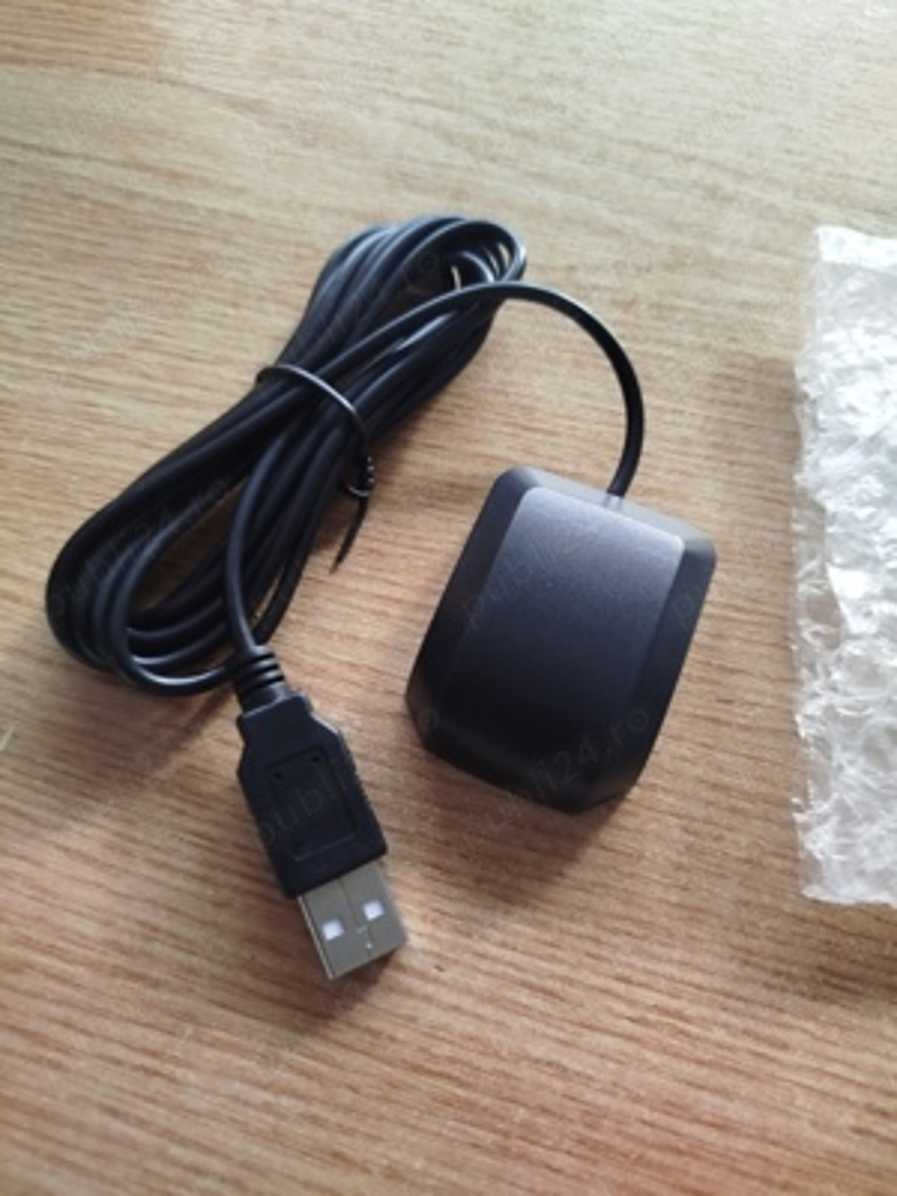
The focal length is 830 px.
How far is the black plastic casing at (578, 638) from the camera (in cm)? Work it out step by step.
Edges: (611, 496), (496, 786)
Physical size ≈ 4.7 cm
Size in pixels = √((611 - 496)² + (786 - 496)²) = 312 px
Depth = focal length × physical size / size in pixels = 830 × 4.7 / 312 = 12.5 cm
